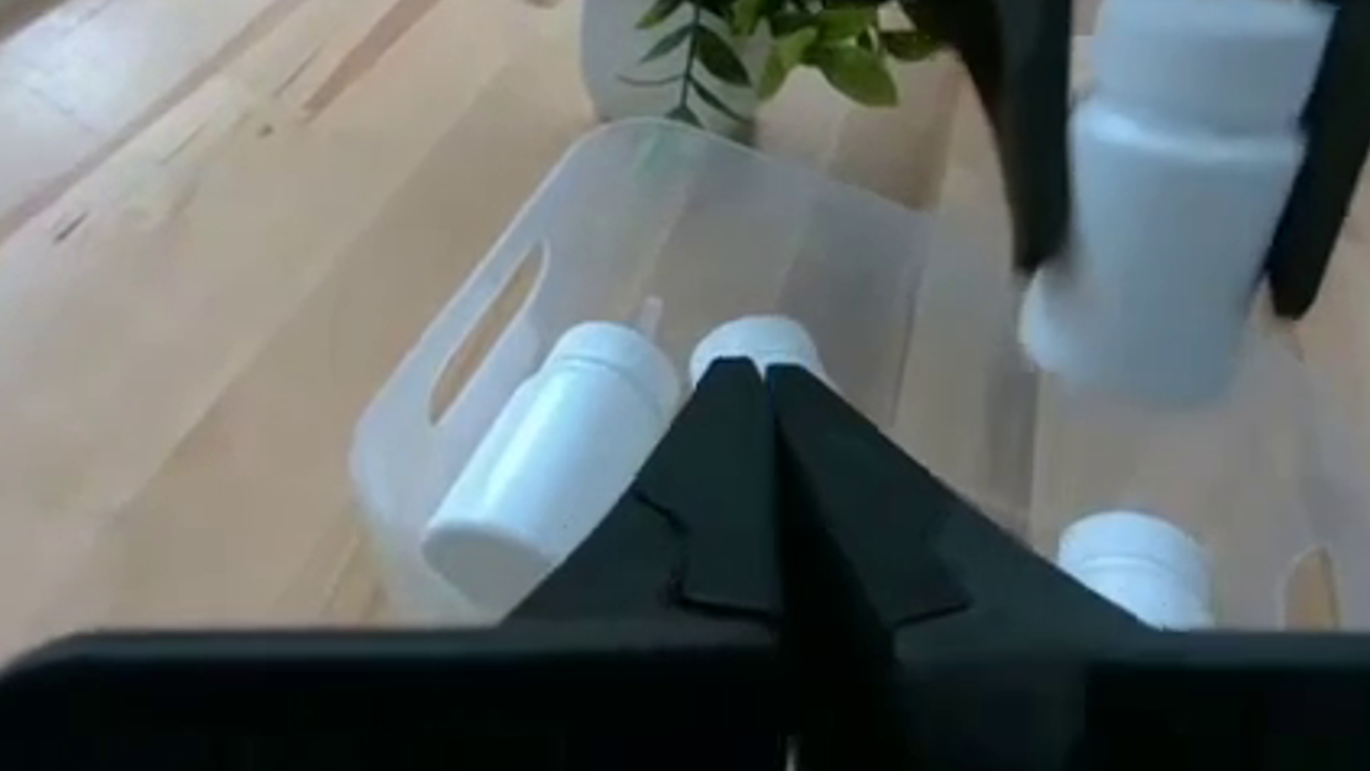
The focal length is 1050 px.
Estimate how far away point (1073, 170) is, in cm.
18.4
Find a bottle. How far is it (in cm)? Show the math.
Pixel: (1183, 137)
Edges: (1070, 160), (1277, 213)
Size in the image = √((1277 − 1070)² + (213 − 160)²) = 214 px
Real size ≈ 3.4 cm
Distance from the camera = focal length × real size / size in the image = 1050 × 3.4 / 214 = 16.7 cm
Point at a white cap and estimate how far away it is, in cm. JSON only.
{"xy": [1135, 558], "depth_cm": 24.8}
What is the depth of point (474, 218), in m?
0.355
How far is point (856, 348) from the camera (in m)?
0.343
